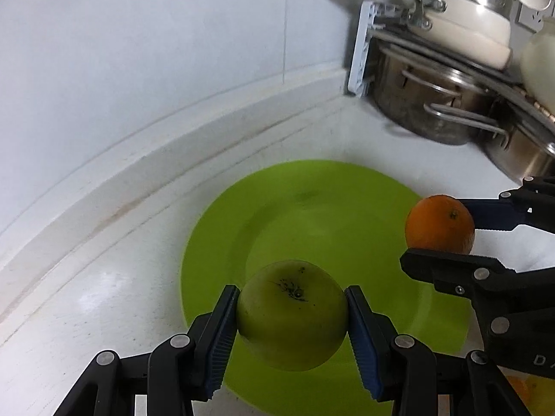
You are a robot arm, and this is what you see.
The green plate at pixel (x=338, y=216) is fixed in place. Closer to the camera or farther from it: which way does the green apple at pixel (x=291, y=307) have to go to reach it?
Farther
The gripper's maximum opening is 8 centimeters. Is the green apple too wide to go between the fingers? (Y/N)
N
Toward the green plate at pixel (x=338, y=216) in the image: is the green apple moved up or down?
Up
